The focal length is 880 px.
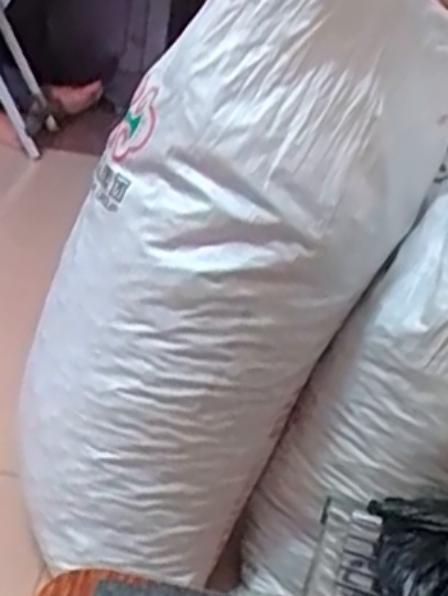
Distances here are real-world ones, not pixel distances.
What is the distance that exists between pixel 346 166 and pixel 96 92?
199.8 cm

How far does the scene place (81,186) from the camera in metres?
2.58

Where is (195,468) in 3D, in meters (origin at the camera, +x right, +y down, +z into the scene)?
(-0.030, 0.182, 0.929)

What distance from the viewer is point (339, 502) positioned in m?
0.98

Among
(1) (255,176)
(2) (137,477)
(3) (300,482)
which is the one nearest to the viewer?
(1) (255,176)

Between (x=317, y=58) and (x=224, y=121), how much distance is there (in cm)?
10.0

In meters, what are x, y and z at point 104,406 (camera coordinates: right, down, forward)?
(-0.123, 0.111, 0.896)

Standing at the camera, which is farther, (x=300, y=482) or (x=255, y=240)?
(x=300, y=482)

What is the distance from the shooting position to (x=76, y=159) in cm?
262.2

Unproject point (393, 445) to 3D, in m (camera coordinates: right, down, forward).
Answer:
(0.179, 0.156, 0.928)

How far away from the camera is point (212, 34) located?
80.8 centimetres

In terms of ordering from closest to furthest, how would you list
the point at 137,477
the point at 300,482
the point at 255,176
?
the point at 255,176 < the point at 137,477 < the point at 300,482

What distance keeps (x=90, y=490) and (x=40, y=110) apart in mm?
1821

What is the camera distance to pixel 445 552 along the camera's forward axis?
779mm

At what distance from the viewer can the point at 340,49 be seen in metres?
0.87

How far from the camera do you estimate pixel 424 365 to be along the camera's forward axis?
2.870ft

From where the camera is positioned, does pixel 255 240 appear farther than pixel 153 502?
No

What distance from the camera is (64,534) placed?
0.95m

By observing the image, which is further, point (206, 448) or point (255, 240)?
point (206, 448)

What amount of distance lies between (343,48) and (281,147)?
12.3cm

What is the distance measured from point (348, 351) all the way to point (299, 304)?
0.11 m

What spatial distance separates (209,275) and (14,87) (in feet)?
5.83

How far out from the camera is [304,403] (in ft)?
3.37
